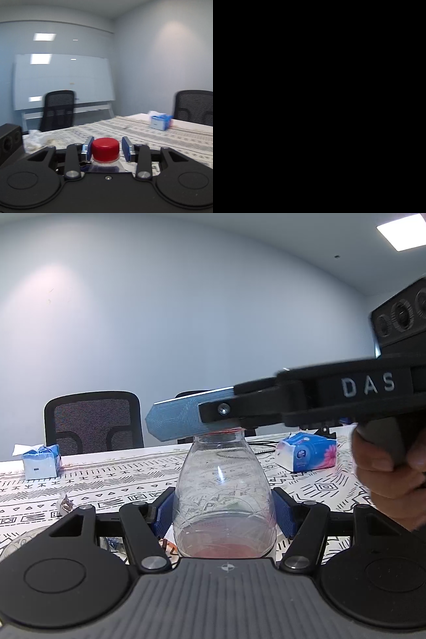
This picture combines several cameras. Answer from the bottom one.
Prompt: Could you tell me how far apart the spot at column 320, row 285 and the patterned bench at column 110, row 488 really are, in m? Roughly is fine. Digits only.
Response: 3.34

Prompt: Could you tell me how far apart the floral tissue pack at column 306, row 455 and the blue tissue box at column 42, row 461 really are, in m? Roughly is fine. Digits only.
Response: 0.71

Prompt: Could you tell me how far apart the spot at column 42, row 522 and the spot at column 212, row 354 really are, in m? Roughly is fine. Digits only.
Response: 1.84

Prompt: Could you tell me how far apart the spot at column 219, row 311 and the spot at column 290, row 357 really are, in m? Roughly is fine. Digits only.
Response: 0.85

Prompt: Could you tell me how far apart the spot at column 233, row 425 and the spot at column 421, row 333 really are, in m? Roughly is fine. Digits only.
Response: 0.14

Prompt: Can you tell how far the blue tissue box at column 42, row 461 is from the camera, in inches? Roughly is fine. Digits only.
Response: 22

